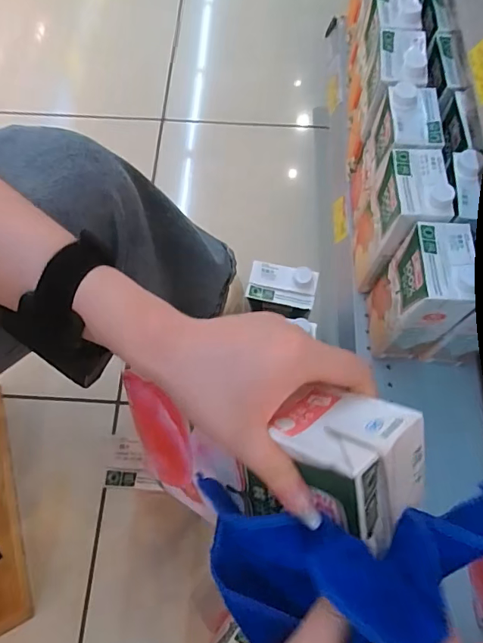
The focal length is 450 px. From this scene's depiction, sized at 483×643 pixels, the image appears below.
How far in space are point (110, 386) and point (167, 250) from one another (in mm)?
367

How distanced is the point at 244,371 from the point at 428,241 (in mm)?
336

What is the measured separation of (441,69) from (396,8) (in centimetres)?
10.5

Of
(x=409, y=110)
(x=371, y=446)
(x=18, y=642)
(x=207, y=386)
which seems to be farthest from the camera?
(x=18, y=642)

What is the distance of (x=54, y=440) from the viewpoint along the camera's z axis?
72.1cm

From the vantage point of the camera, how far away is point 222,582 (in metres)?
0.233

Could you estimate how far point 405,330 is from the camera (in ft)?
1.747

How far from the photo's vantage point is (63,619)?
64.2cm

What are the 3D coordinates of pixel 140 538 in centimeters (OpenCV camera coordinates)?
(-15.0, 32.3, 67.1)

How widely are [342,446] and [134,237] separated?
0.786 ft

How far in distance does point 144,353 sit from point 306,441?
3.62 inches

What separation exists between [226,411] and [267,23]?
61.98 inches

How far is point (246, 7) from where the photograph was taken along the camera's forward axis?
1.394m

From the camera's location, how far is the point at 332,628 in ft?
0.595

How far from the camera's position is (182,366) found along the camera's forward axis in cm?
22.8

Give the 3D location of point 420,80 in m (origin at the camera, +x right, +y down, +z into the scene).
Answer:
(0.215, -0.289, 0.543)

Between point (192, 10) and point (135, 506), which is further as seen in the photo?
point (192, 10)

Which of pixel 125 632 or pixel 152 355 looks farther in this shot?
pixel 125 632

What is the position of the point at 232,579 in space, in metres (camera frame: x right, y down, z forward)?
(-0.005, 0.131, 0.230)

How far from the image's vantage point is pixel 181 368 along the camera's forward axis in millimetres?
228

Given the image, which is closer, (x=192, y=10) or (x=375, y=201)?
(x=375, y=201)

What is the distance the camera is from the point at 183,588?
2.147 ft

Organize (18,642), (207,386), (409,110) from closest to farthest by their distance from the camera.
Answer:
1. (207,386)
2. (409,110)
3. (18,642)
